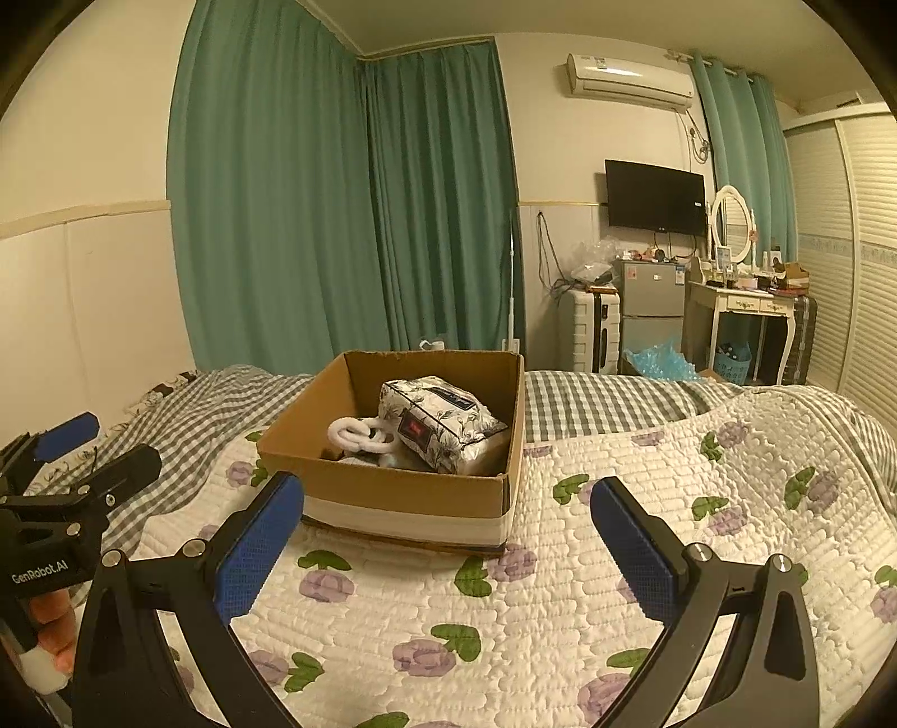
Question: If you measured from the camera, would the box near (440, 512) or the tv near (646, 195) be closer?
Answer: the box

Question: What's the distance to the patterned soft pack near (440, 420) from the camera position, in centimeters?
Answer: 29.2 cm

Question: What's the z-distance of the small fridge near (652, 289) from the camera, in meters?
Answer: 1.562 m

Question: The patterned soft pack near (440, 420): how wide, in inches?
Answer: 2.9 in

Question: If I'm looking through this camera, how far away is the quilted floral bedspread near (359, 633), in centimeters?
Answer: 20.7 cm

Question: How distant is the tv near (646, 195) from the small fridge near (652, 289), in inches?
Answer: 25.7 in

